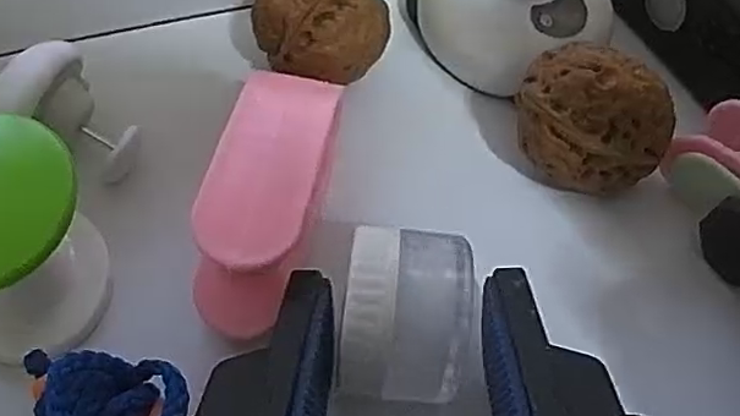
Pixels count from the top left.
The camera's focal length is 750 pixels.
Toward the white round toy at 510,3, the pink clamp at 272,182 must move in the image in this vertical direction: up.
The horizontal direction the pink clamp at 272,182 must move in the image to reach the white round toy at 510,3 is right.
compared to the white lid at 411,311, the pink clamp at 272,182 is more to the left in this shot.
the depth move for the white round toy at 510,3 to reach the white lid at 411,311, relative to the camera, is closer
The white round toy at 510,3 is the target; the vertical direction the white lid at 411,311 needs to travel in the image is up.
